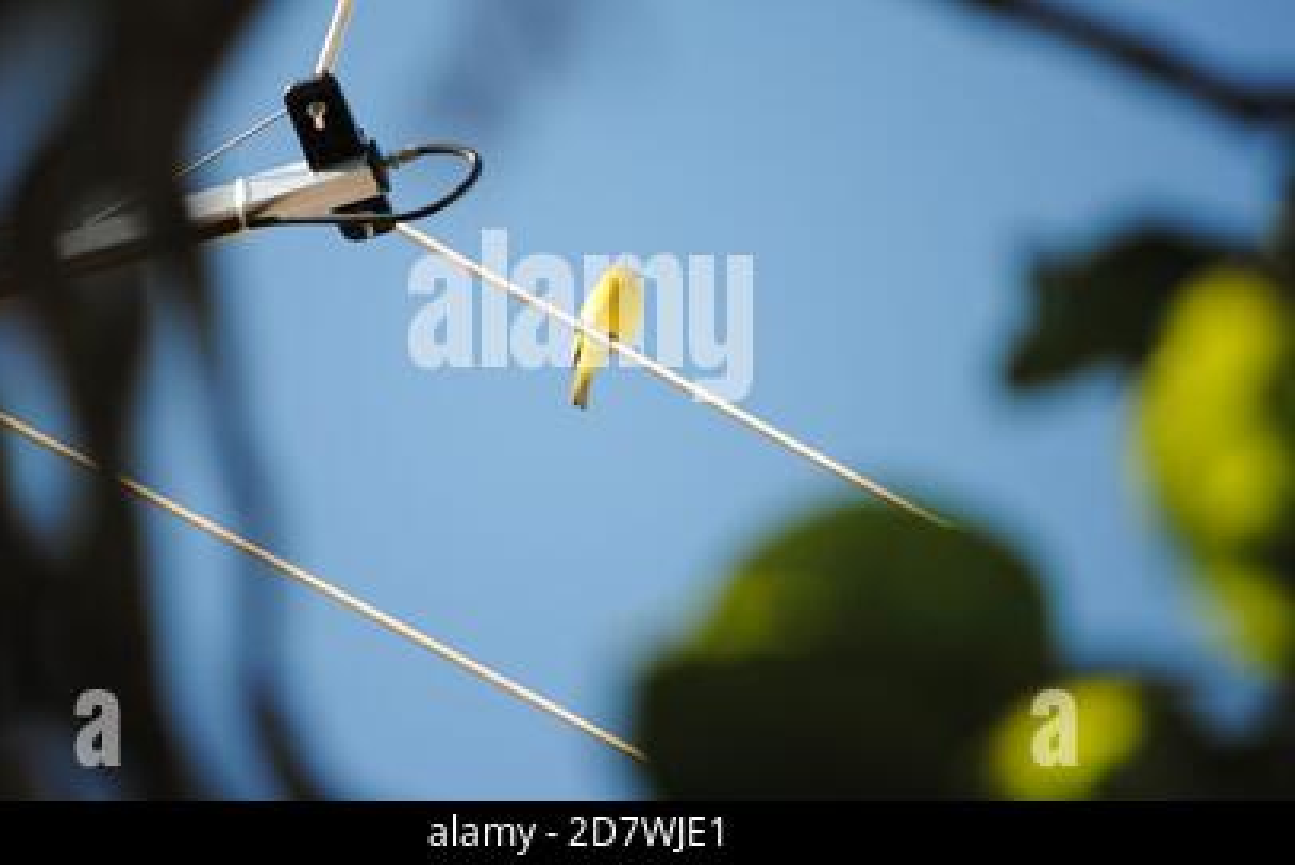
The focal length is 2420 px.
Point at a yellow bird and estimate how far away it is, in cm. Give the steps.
Pixel: (610, 320)
Edges: (572, 400), (629, 269)
Apparent size = √((629 - 572)² + (400 - 269)²) = 143 px
Real size ≈ 12.2 cm
Distance = focal length · real size / apparent size = 2420 · 12.2 / 143 = 206.5 cm
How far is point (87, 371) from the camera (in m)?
0.879
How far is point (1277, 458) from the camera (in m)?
0.778
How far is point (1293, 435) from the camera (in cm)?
77.8
